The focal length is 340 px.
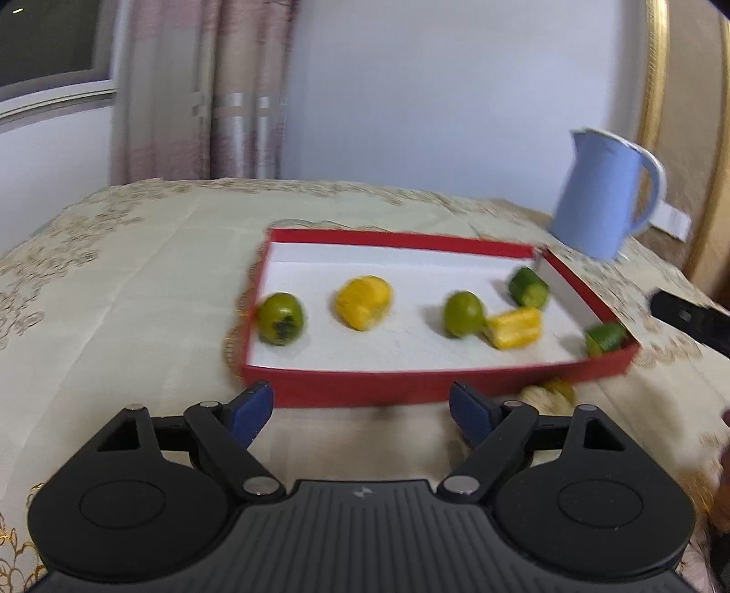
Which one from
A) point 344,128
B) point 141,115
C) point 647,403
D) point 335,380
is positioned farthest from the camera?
point 344,128

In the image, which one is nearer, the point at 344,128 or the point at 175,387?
the point at 175,387

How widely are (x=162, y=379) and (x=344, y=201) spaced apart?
0.402 metres

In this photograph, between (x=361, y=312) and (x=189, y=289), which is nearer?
(x=361, y=312)

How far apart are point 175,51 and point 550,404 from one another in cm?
94.8

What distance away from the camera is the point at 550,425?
85 millimetres

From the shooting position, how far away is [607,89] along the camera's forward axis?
742mm

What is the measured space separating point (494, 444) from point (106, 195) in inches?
26.50

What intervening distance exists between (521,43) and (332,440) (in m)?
1.263

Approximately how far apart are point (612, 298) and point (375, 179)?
3.281 feet

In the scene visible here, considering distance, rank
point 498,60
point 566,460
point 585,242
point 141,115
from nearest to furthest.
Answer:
point 566,460 < point 585,242 < point 141,115 < point 498,60

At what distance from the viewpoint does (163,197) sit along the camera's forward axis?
46.5cm

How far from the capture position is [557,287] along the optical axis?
13.54 inches

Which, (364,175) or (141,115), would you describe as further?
(364,175)

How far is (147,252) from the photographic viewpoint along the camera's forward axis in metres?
0.320

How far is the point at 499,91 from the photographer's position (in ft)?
3.030

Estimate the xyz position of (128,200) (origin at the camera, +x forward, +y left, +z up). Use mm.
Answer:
(448, 387, 172)

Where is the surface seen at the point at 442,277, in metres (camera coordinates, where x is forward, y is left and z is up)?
(0.343, -0.082, 0.028)

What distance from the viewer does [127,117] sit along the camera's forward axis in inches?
24.09

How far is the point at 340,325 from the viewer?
0.258 metres

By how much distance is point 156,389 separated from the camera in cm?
18.0

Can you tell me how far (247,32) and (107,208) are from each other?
2.033 feet

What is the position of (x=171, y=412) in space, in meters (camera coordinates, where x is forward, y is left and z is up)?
(0.169, 0.111, -0.062)
